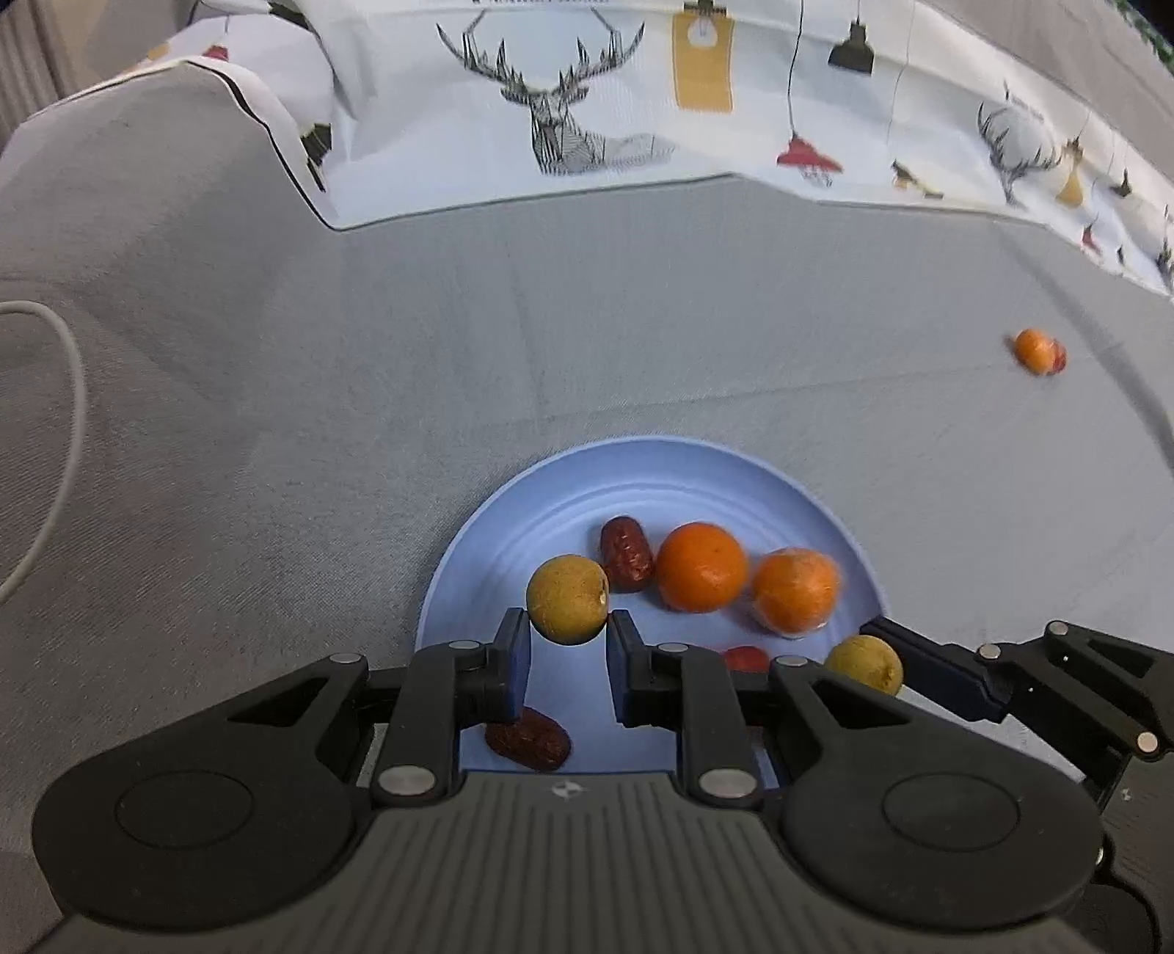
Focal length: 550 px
### Compare the depth of the yellow-brown round fruit and the small orange. Which is farther?
small orange

### The yellow-brown round fruit — how wide is it in reality, in m? No need to be exact.
0.02

### Checking: how far is the light blue plate from my camera right now, in m? No need to be exact.
0.22

